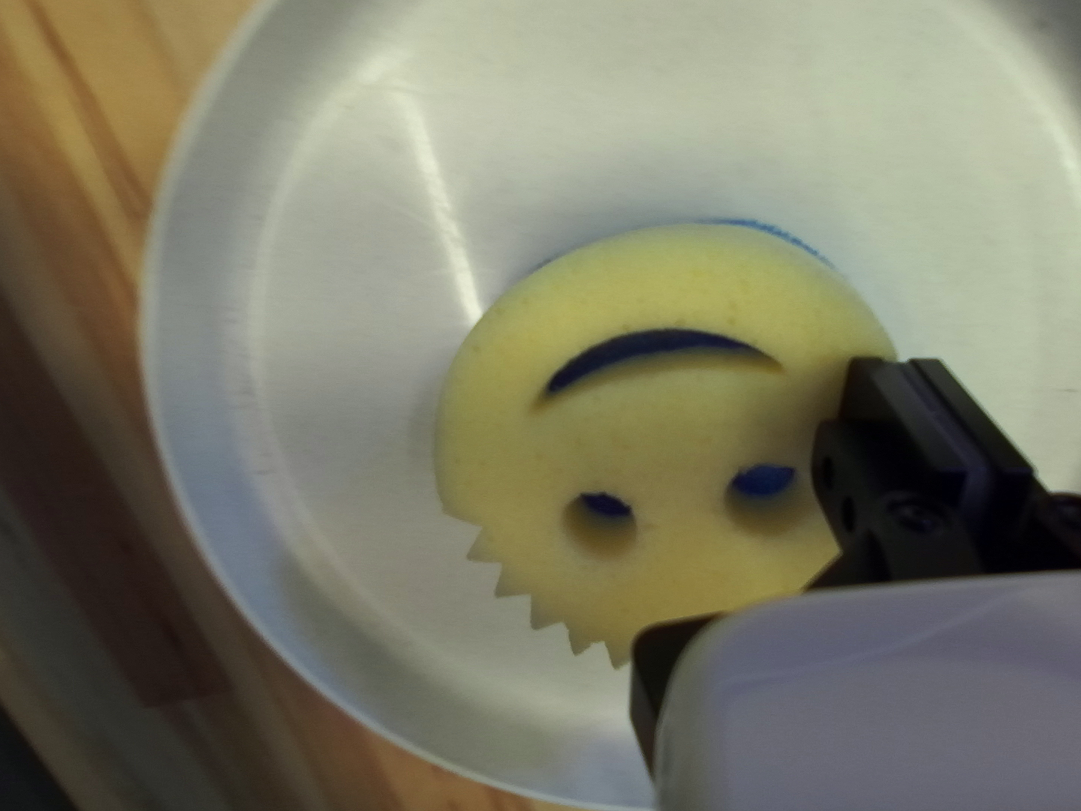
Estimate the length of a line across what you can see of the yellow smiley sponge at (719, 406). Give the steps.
Real size ≈ 9.6 cm
Edges: (456, 516), (888, 337)
Apparent size = √((888 - 456)² + (516 - 337)²) = 468 px
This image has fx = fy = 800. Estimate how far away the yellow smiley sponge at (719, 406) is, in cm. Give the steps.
Distance from the camera = focal length × real size / apparent size = 800 × 9.6 / 468 = 16.4 cm
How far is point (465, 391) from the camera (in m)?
0.16
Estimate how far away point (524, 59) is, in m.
0.18
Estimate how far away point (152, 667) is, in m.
0.26
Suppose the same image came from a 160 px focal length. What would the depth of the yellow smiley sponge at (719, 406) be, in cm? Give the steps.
Distance from the camera = focal length × real size / apparent size = 160 × 9.6 / 468 = 3.3 cm
